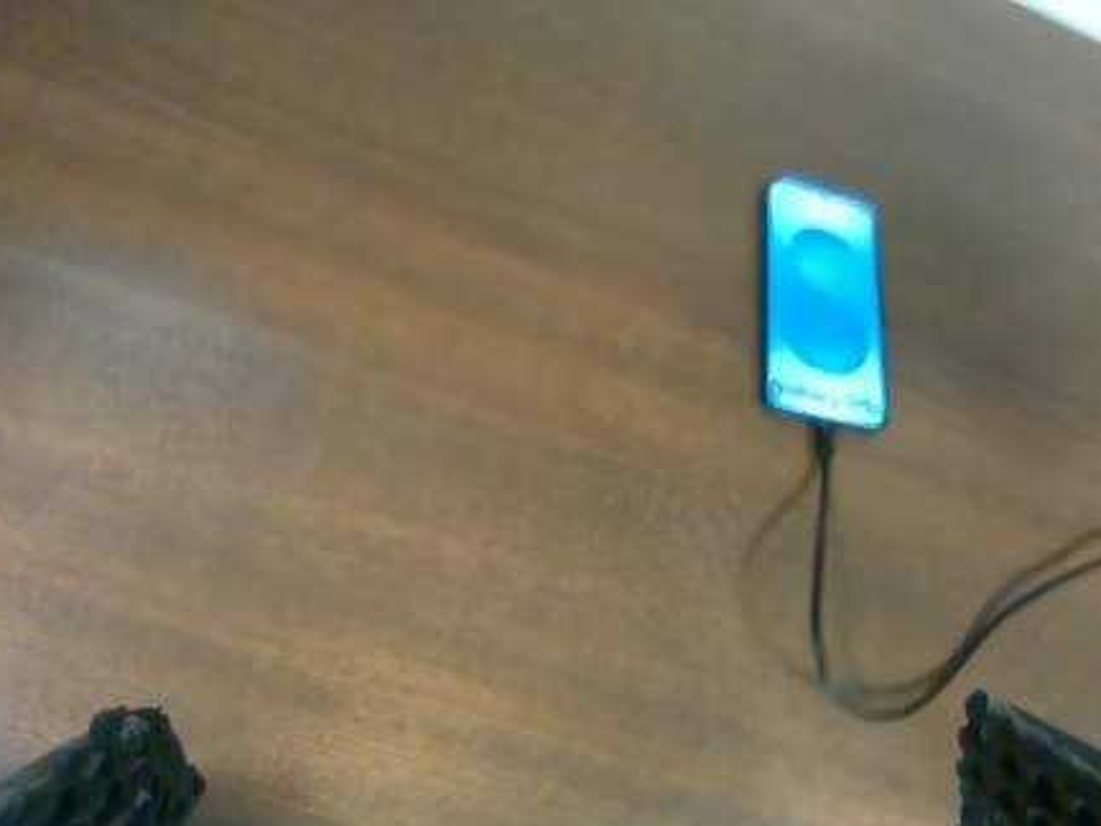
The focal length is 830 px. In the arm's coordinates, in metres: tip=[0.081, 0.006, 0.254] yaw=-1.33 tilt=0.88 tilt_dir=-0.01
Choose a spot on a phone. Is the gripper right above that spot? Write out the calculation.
Phone: at (824, 289)
Going straight down, the gripper lands at: (387, 784)
Offset right in the image: about 0.226 m
Offset up in the image: about 0.273 m
Image right, in the arm's axes = (cos(yaw), sin(yaw)) = (cos(-1.33), sin(-1.33)) = (0.238, -0.971)
Image up, in the arm's axes = (-sin(yaw), cos(yaw)) = (0.971, 0.238)
Move = offset right * image right + offset up * image up = 0.226 * (0.238, -0.971) + 0.273 * (0.971, 0.238) = (0.319, -0.154) m
Goal = tip + move = (0.081, 0.006) + (0.319, -0.154) = (0.400, -0.148) m
Distance to move = sqrt(0.319^2 + (-0.154)^2) = 0.354 m
Lined up (within 0.02 m)? 0.354 >= 0.02, so no
